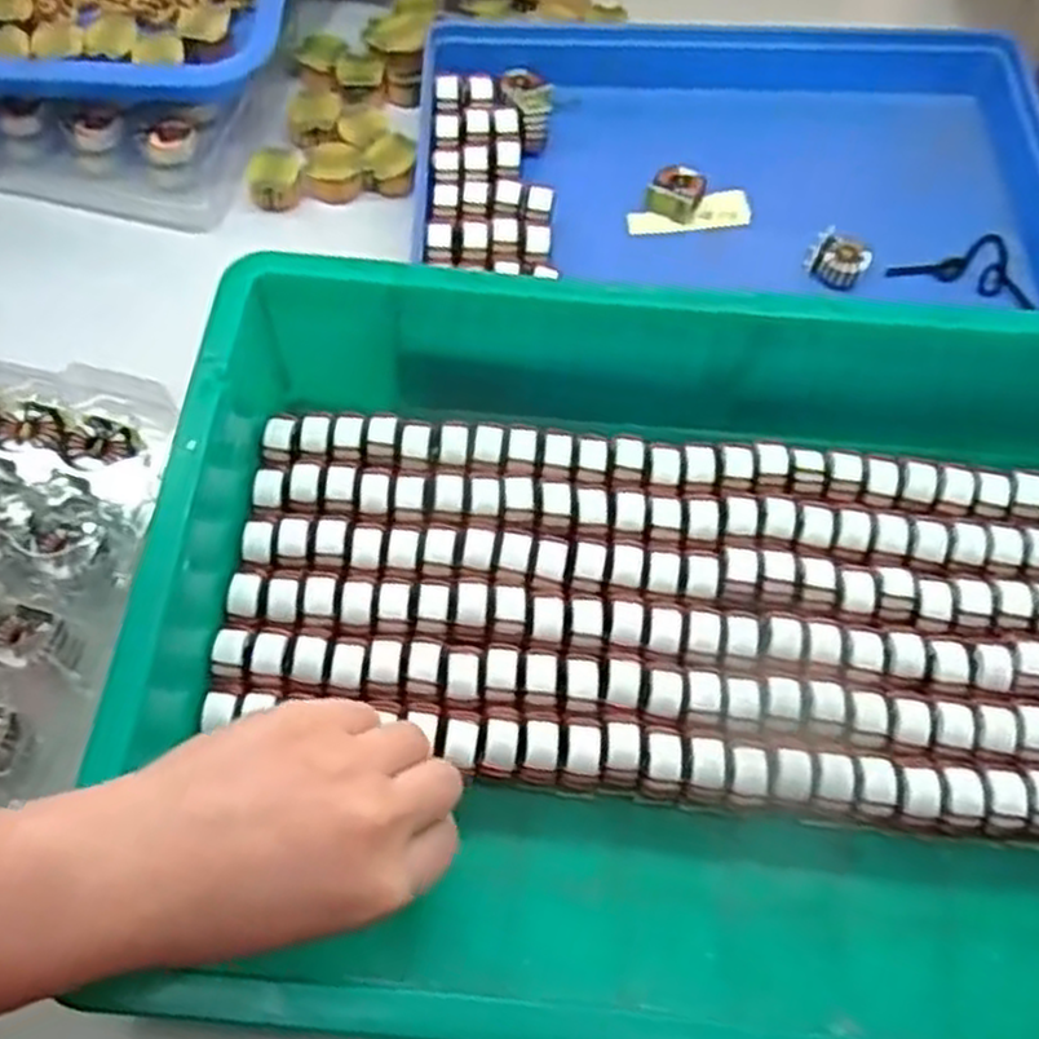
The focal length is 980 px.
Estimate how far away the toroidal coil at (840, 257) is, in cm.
48.2
